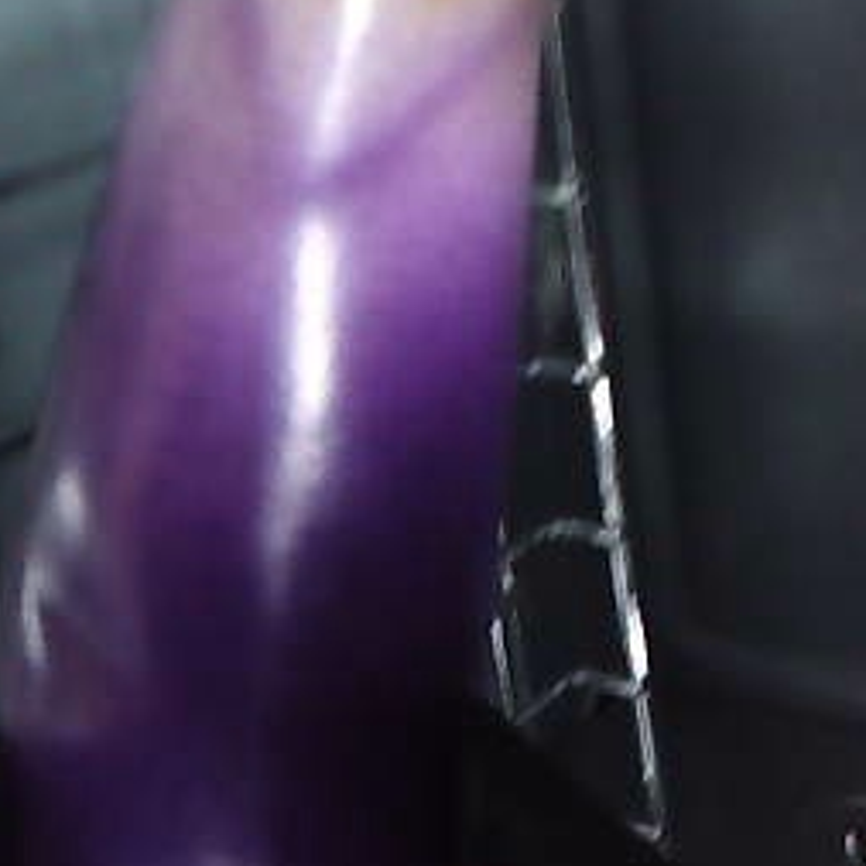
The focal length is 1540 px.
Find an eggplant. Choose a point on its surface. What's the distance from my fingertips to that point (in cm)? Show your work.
Where the fingertips would meet: at (227, 762), depth ~ 12.3 cm
Eggplant: at (275, 604), depth ~ 9.7 cm
Ahead = object depth - fingertip depth = 9.7 - 12.3 = -2.6 cm
Right of the fingertips ~ 0.3 cm
Down from the fingertips ~ -1.6 cm
Total distance = sqrt(ahead**2 + right**2 + down**2) = sqrt((-2.6)**2 + 0.3**2 + (-1.6)**2) = 3.1 cm
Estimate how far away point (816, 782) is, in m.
0.277
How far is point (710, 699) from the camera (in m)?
0.285
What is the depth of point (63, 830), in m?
0.102
